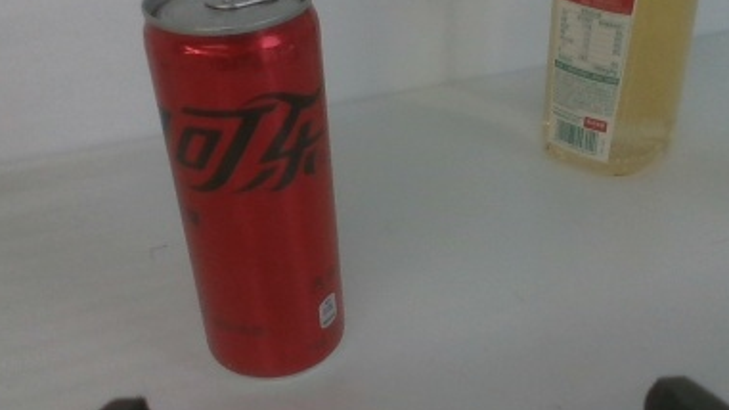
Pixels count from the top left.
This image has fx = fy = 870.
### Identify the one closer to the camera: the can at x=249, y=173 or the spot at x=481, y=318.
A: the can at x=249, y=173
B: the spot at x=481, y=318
A

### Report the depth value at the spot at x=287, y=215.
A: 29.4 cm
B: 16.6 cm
A

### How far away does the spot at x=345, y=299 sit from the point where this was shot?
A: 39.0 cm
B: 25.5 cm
A

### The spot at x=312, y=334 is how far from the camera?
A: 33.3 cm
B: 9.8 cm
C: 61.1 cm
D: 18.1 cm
A

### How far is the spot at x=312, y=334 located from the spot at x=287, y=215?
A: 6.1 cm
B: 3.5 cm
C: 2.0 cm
A

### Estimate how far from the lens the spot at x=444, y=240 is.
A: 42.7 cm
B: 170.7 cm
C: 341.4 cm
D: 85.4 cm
A

